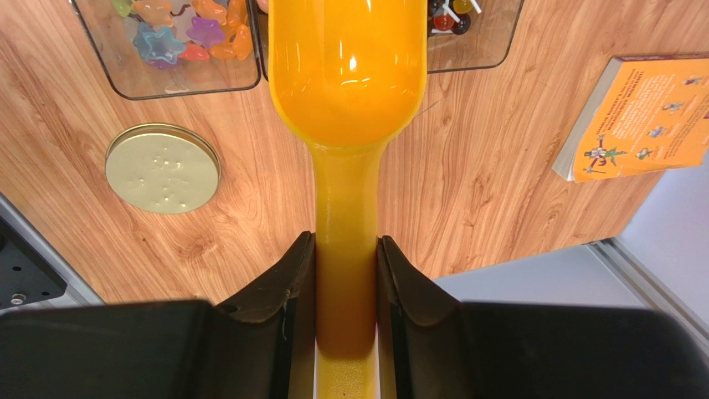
<question>Distance of the orange booklet at (641, 117) from the lens? Answer in a sentence.</question>
<answer>Measured from the camera, the orange booklet at (641, 117) is 37 cm away.</answer>
<question>Depth estimate for pixel (138, 214), please. Answer in a sentence.</question>
<answer>From the lens, pixel (138, 214) is about 32 cm away.</answer>
<question>Work out how far pixel (381, 341) is from the camera's viewpoint. Answer in a sentence.</question>
<answer>From the viewpoint of this photo, pixel (381, 341) is 11 cm away.</answer>
<question>how far is it the orange booklet at (641, 117) to pixel (138, 214)
Answer in a sentence.</question>
<answer>The vector from the orange booklet at (641, 117) to pixel (138, 214) has a length of 50 cm.</answer>
<question>Tell me the distance from the viewpoint to pixel (133, 56). Answer in a sentence.</question>
<answer>The distance from the camera to pixel (133, 56) is 23 cm.</answer>
<question>What is the distance between the camera and pixel (215, 104)? Answer in a sentence.</question>
<answer>The camera sees pixel (215, 104) at a depth of 27 cm.</answer>
<question>quick q: pixel (543, 84) under 44 cm from the cam?</question>
<answer>Yes</answer>
<question>What's the as-the-crow-flies distance from pixel (381, 341) to pixel (543, 84)? Answer in a sentence.</question>
<answer>The distance from pixel (381, 341) to pixel (543, 84) is 32 cm.</answer>
